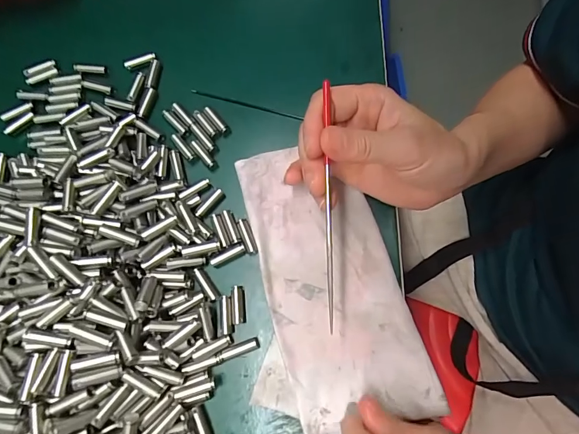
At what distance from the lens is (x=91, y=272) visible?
10.16 inches

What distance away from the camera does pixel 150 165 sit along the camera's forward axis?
28.7 centimetres

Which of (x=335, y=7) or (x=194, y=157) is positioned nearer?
(x=194, y=157)

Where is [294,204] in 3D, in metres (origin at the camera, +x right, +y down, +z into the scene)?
(0.004, -0.009, 0.280)

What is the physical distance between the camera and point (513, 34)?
1.070 m

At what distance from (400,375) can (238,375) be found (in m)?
0.102

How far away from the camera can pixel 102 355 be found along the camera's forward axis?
23.7 cm

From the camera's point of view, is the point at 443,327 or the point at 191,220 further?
the point at 443,327

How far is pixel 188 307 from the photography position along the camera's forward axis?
267 mm

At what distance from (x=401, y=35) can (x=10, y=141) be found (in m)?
0.806

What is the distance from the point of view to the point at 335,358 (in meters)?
0.251

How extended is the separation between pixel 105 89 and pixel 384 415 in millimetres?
299

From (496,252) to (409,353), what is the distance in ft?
0.708

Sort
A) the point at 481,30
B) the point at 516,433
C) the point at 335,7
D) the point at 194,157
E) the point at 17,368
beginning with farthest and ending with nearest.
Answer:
the point at 481,30, the point at 516,433, the point at 335,7, the point at 194,157, the point at 17,368

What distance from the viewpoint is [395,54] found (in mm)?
918

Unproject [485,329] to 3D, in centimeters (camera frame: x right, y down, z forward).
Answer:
(21.7, 12.4, 42.4)

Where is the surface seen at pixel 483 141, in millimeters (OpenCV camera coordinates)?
(128, -49, 251)

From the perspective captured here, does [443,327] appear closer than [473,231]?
No

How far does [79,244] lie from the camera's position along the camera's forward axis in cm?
25.7

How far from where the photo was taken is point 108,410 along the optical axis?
0.768 ft

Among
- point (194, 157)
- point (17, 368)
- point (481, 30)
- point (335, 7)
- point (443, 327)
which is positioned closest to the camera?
point (17, 368)

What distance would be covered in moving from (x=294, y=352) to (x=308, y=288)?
41 millimetres

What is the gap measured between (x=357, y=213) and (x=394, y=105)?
0.253 feet
